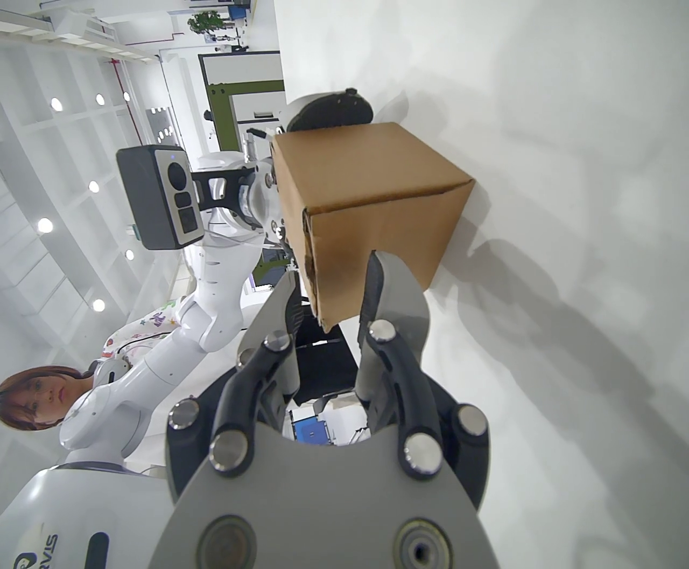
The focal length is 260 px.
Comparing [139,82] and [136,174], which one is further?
[139,82]

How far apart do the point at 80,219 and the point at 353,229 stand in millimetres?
6449

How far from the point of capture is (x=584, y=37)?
63mm

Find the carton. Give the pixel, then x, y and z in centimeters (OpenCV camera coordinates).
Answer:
[371, 199], at (1.4, -3.0, 10.5)

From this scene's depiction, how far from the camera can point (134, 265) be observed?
223.16 inches

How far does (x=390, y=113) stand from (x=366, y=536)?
0.671 feet

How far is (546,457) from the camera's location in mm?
107

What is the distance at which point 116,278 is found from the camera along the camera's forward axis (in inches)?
201.98

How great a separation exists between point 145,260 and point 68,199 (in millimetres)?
2046

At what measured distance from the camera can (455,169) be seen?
0.400 ft

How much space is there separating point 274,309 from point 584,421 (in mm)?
127

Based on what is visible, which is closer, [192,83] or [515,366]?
[515,366]

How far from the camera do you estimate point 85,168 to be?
4534 mm

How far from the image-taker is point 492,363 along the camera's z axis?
132 mm

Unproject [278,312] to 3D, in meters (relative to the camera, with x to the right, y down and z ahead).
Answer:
(-0.023, 0.016, 0.100)

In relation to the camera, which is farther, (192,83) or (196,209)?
(192,83)

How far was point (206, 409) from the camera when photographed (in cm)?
6.9

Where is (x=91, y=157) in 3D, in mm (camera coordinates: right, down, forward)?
(-4822, -2253, 4669)
